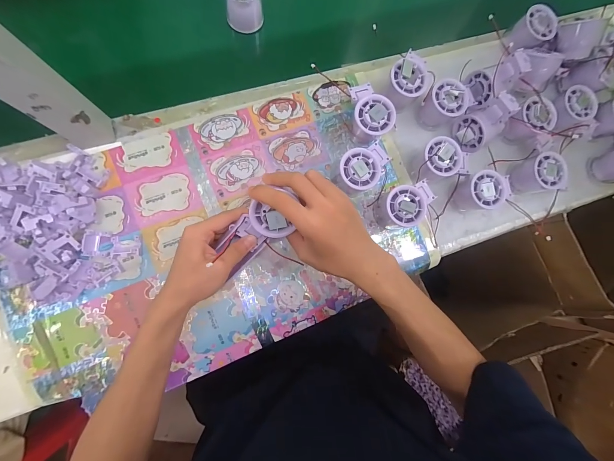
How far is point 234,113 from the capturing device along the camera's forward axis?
0.410 metres

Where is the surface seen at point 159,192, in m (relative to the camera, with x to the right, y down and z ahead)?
(-0.208, -0.053, 0.385)

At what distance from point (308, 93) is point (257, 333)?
373 millimetres

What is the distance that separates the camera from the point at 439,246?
437mm

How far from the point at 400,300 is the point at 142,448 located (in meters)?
0.318

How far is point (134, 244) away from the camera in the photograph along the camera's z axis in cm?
37.7

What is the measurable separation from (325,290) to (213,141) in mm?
275

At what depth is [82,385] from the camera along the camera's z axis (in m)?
0.354

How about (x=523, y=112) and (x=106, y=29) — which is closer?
(x=523, y=112)

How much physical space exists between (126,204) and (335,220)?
297mm

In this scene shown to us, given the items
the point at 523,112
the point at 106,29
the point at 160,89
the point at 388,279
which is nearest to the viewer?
the point at 388,279

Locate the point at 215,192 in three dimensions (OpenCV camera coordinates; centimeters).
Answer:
(-13.3, -5.6, 39.7)

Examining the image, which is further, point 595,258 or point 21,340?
point 595,258

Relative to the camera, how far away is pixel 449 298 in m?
0.886

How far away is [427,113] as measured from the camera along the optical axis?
17.77 inches

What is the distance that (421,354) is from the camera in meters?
0.324

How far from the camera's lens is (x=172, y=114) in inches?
15.96

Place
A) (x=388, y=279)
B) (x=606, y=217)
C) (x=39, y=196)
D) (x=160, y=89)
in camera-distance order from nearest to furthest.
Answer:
1. (x=388, y=279)
2. (x=39, y=196)
3. (x=160, y=89)
4. (x=606, y=217)

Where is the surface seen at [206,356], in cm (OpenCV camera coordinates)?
(-14.0, 17.5, 38.1)

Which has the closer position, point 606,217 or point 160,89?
point 160,89

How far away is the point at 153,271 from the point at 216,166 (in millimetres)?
171

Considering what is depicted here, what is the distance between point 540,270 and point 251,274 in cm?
69.4

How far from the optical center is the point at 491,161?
0.451 m
